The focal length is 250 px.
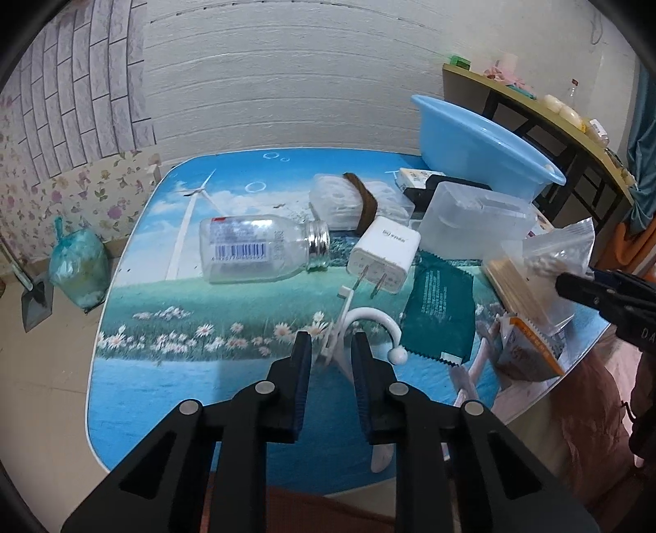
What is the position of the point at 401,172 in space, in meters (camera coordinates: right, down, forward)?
(0.080, -0.114, 0.258)

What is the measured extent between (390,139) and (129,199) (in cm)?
94.5

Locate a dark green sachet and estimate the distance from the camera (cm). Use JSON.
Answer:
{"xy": [441, 316], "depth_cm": 15.0}

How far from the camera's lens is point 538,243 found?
130 mm

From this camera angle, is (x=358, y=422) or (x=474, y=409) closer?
(x=474, y=409)

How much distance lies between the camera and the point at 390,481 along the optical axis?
0.302 ft

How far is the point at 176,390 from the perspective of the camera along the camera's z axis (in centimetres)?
10.9

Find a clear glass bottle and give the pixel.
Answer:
[258, 255]

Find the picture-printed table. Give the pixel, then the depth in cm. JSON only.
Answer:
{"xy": [172, 377], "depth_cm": 11.3}

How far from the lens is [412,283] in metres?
0.174

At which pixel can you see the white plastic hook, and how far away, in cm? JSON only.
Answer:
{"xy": [373, 314], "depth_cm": 14.7}

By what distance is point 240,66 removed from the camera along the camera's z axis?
1.527 ft

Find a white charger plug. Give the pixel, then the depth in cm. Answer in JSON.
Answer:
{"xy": [386, 255], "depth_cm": 15.5}

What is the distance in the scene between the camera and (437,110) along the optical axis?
218 millimetres

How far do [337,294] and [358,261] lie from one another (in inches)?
1.00

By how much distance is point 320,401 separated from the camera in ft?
0.389

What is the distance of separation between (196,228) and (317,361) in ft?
0.490

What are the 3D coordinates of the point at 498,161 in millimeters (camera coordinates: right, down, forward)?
(185, -123, 209)

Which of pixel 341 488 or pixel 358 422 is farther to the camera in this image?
pixel 358 422

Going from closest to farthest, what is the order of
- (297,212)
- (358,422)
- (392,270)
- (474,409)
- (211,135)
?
(474,409)
(358,422)
(392,270)
(297,212)
(211,135)

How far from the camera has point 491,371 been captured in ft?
0.443

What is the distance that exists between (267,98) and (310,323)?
0.688 meters
